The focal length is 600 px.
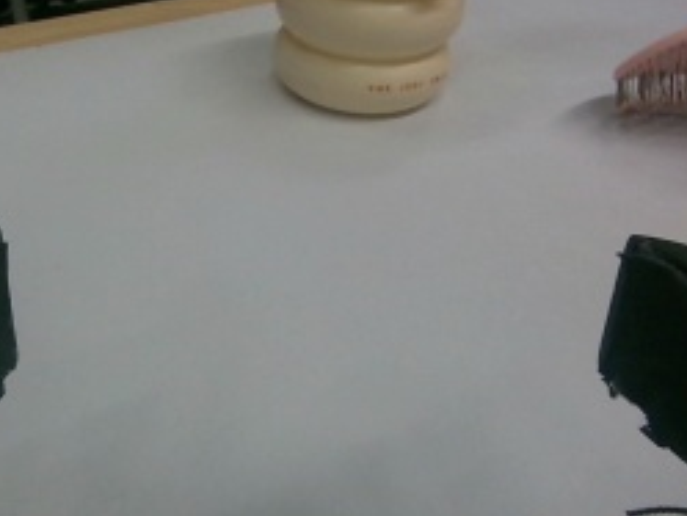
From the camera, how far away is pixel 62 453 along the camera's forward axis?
0.557ft

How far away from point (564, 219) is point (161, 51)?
264mm

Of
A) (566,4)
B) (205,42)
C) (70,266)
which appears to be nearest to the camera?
(70,266)

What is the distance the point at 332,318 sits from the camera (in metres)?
0.224

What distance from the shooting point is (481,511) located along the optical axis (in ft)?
0.584

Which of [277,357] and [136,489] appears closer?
[136,489]

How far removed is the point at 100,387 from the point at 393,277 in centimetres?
11.8

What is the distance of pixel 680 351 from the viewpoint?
0.280 feet

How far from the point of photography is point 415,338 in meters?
0.222

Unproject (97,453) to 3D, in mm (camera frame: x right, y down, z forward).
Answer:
(-73, 59, 172)

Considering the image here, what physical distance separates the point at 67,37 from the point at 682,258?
45.6cm

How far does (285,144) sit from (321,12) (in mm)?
68

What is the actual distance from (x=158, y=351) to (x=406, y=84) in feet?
0.653

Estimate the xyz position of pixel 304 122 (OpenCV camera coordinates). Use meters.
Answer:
(-0.022, -0.074, 0.326)

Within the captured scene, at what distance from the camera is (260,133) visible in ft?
1.029

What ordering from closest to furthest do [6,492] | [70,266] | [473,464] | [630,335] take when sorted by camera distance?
[630,335], [6,492], [473,464], [70,266]

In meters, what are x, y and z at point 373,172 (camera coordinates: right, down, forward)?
(0.014, -0.042, 0.297)

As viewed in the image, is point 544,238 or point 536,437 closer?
point 536,437

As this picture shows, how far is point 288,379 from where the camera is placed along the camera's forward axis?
7.93 inches

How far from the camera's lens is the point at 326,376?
0.670 feet

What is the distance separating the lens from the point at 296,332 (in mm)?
216

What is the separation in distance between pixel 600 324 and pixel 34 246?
22.2 centimetres

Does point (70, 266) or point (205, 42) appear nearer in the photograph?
point (70, 266)
